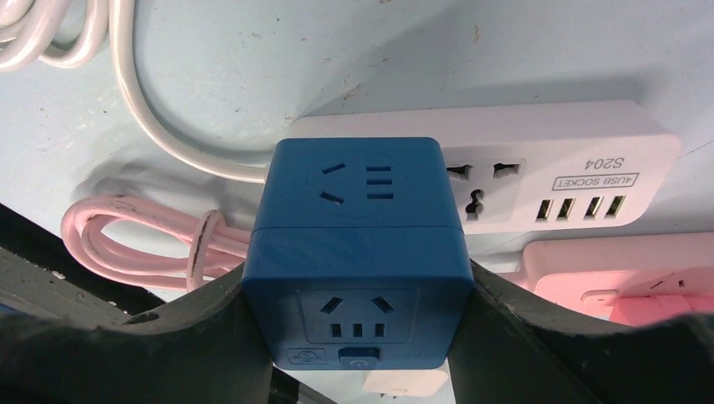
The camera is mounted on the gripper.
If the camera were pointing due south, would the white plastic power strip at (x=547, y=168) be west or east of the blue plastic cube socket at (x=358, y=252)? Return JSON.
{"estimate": "west"}
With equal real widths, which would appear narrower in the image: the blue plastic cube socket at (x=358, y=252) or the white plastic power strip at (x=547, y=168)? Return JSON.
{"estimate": "the white plastic power strip"}
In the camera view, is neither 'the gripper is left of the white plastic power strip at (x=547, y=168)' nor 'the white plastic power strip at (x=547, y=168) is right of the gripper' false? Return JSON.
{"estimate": "yes"}
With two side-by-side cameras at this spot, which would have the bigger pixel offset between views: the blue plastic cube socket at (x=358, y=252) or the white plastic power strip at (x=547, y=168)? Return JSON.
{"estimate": "the blue plastic cube socket"}
